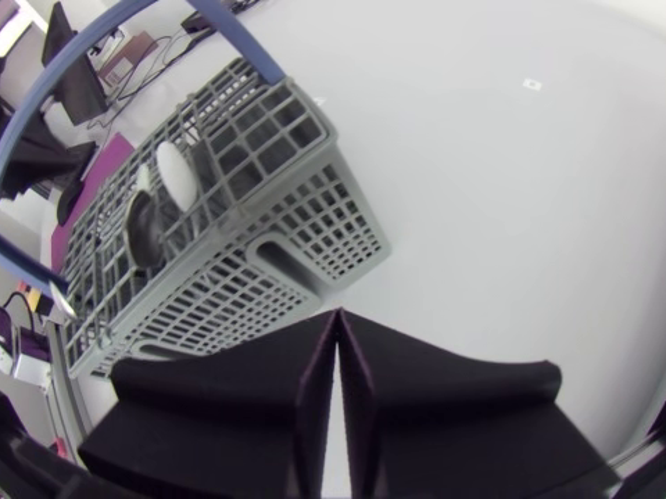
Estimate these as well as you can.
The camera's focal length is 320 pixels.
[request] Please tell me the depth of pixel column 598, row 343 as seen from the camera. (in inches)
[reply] 5.4in, roughly.
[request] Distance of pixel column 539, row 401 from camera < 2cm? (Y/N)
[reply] N
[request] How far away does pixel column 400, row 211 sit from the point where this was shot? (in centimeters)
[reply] Pixel column 400, row 211 sits about 23.3cm away.
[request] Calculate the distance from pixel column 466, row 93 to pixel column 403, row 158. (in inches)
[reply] Just about 3.9in.
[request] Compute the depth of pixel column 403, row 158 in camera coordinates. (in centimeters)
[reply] That's 25.2cm.
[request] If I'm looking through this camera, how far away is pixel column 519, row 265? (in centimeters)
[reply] 18.1cm from the camera.
